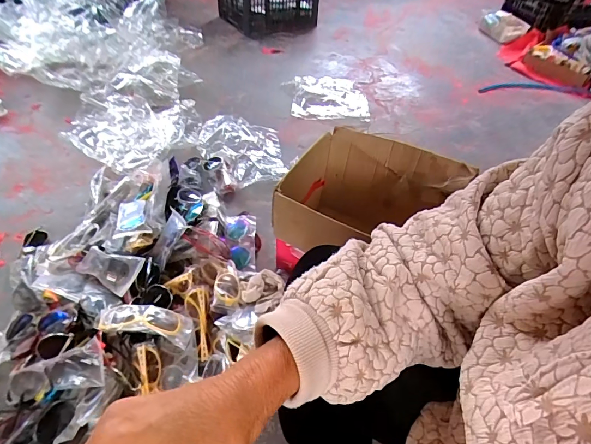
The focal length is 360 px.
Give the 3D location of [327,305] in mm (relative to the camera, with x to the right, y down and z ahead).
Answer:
(23, 58, 250)

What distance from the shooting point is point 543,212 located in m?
0.193

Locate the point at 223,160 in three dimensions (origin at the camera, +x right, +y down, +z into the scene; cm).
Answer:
(-21.5, -18.5, 110.5)

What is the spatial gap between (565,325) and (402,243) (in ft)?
0.410

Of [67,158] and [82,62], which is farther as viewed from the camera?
[82,62]

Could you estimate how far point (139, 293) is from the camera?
764mm

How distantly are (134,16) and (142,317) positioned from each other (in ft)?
4.045

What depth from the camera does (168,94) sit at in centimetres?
135.9

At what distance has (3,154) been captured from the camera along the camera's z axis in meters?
1.128

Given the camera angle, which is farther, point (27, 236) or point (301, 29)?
point (301, 29)

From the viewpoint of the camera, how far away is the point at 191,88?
4.659ft

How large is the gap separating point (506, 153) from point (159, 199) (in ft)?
4.498

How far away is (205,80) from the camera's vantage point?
4.866 feet

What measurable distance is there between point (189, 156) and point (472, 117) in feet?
3.994

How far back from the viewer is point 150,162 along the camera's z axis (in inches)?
40.25

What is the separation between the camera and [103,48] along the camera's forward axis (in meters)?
1.436

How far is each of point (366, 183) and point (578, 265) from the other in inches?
31.33

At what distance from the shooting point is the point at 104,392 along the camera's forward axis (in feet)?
2.055

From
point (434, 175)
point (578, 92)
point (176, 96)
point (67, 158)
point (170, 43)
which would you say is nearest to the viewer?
point (434, 175)

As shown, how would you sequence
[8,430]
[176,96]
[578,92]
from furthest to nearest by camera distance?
[578,92] → [176,96] → [8,430]

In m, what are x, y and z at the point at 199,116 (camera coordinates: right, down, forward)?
(-0.338, -0.375, 1.298)

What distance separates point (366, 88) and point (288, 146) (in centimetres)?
65.3

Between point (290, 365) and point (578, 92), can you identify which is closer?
point (290, 365)
